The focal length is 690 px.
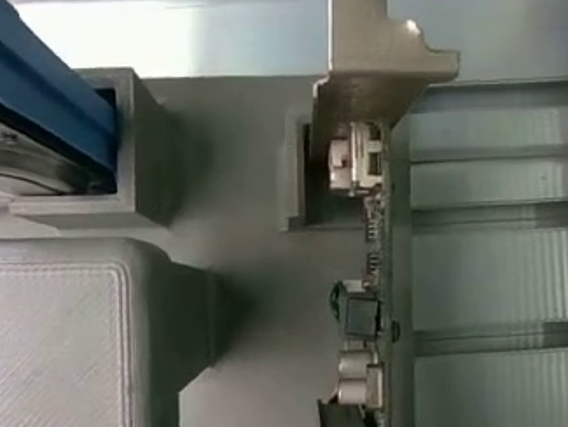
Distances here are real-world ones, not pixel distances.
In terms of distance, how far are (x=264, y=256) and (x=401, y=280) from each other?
0.044 metres

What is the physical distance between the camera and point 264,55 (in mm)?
230

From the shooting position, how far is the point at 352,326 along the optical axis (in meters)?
0.149

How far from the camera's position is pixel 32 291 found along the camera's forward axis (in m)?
0.079

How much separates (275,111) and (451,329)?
0.090 meters

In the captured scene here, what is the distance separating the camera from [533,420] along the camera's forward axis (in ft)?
0.701

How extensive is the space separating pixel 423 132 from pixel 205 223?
0.077m

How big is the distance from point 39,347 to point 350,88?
7.1cm

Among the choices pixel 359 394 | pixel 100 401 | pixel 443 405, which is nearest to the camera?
pixel 100 401

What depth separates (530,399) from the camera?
0.215 meters

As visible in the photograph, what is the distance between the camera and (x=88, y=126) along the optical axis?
0.164 metres

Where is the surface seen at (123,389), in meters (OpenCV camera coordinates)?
(-0.018, 0.020, 0.077)

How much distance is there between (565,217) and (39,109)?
6.42 inches

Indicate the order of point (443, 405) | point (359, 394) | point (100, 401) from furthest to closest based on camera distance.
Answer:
point (443, 405)
point (359, 394)
point (100, 401)

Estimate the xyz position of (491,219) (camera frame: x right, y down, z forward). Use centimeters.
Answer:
(6.8, 0.2, 22.2)

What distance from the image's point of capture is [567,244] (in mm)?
219

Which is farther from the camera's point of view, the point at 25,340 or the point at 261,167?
the point at 261,167

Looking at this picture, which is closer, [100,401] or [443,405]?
[100,401]

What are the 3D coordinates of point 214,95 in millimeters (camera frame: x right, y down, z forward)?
(-22, -37, 225)

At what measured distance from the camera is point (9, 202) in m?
0.184

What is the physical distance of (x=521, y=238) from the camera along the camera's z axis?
0.723 ft

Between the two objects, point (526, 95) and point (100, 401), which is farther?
point (526, 95)

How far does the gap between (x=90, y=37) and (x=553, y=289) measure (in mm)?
171
